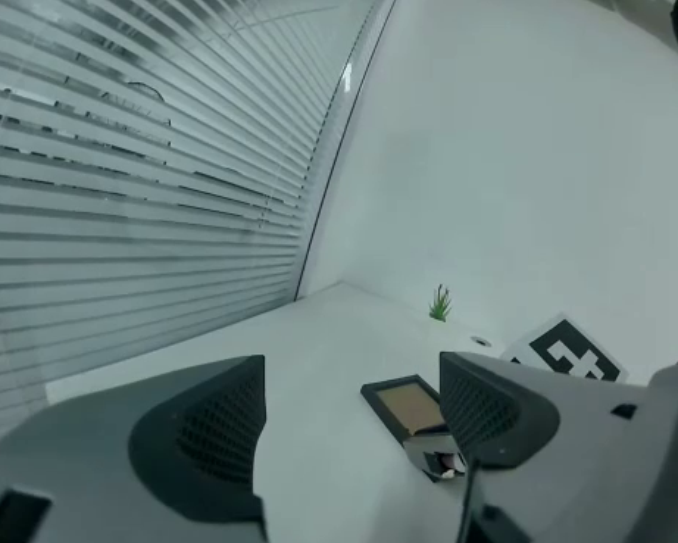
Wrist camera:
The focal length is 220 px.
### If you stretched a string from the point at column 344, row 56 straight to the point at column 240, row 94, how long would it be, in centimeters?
34.8 centimeters

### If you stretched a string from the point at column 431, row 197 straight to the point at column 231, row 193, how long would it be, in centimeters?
61.9 centimeters

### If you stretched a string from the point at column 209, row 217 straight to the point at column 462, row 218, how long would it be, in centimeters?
70.6 centimeters

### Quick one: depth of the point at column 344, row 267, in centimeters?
83.2 centimeters

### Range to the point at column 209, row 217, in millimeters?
301 millimeters

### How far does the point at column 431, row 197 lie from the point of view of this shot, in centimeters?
68.4 centimeters

